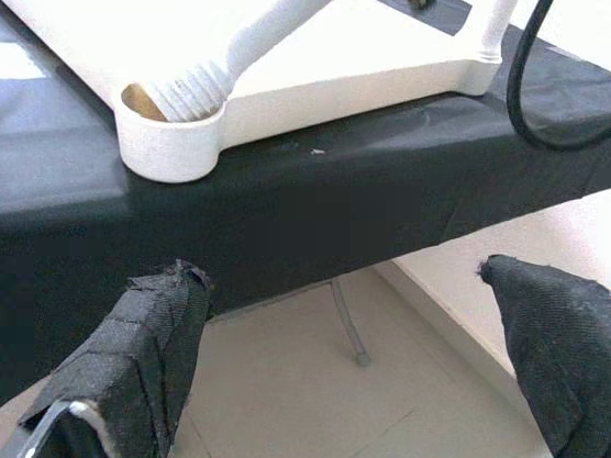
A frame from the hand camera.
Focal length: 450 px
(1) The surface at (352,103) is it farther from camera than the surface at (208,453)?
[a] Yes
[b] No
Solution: b
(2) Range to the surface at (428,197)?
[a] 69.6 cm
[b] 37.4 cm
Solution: b
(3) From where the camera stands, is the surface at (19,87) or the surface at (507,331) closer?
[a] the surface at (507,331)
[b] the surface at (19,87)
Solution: a
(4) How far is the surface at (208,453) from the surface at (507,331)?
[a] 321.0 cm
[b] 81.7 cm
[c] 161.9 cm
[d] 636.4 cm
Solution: b
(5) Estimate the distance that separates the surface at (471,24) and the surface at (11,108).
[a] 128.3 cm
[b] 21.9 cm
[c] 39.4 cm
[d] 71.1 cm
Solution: c
